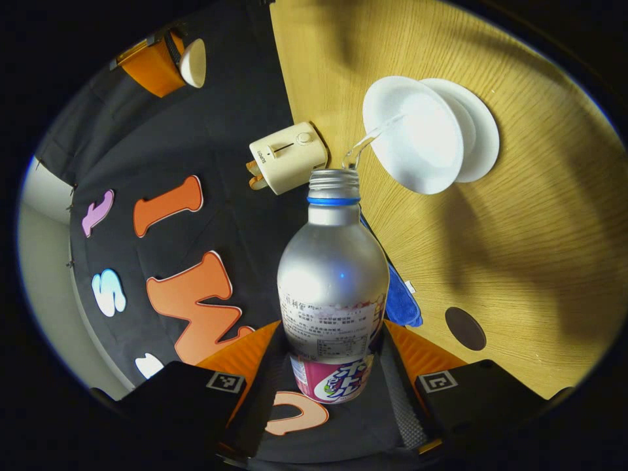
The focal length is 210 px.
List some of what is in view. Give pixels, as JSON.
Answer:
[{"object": "tilted silver water bottle", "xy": [332, 275]}, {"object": "white teacup", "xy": [415, 144]}, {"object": "wooden table", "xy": [532, 261]}]

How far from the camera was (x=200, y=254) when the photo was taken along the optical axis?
0.461 m

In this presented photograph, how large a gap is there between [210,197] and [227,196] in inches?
1.93

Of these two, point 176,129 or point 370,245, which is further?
point 176,129

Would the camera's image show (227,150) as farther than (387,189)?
Yes

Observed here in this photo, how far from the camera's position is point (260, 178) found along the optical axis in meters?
0.401

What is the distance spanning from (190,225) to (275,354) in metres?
0.512

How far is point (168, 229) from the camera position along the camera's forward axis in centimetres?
48.3

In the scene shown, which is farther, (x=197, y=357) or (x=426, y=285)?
(x=197, y=357)

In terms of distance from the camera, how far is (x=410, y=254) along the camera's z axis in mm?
274

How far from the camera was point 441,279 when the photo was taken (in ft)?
0.710

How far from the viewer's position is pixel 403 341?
0.093m

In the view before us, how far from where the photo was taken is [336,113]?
0.254 m

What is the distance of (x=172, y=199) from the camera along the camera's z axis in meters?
0.503

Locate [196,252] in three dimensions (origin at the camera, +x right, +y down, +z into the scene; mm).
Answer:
(-295, 45, 464)

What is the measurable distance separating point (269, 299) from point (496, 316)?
41.3 cm

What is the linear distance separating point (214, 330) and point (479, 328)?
0.500 metres

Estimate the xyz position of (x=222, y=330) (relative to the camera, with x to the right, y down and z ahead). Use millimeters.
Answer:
(-214, 241, 399)
